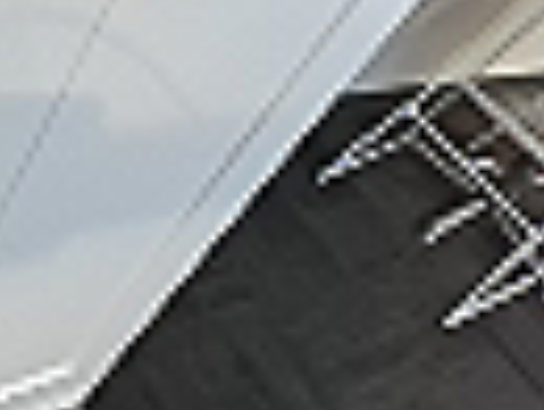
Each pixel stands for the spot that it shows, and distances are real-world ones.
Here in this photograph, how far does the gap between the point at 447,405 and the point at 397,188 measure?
2.402ft

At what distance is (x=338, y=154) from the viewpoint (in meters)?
2.259

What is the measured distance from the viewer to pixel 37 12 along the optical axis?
44.7 cm

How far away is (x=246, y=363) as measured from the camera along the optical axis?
149.7 centimetres

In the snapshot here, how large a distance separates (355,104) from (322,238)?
72.6 cm

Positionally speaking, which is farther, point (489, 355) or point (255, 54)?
point (489, 355)

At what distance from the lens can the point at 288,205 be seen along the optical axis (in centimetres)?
195.3

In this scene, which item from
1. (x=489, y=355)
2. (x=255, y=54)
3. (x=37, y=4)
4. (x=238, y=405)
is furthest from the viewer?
(x=489, y=355)

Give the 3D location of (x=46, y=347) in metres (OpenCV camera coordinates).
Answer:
(-0.285, 0.183, 0.927)

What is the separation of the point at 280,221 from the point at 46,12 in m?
1.448

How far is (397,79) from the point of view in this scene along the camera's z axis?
249.0 cm

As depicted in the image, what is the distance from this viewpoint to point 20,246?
2.211ft

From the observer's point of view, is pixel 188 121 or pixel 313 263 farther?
pixel 313 263

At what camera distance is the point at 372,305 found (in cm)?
184.7

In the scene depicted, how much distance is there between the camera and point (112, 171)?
2.198 feet

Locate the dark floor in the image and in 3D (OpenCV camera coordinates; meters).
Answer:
(288, 380), at (0.026, 0.345, 1.534)

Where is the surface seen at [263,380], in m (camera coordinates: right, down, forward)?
(-0.022, 0.339, 1.496)

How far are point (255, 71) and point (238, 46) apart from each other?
0.057 meters
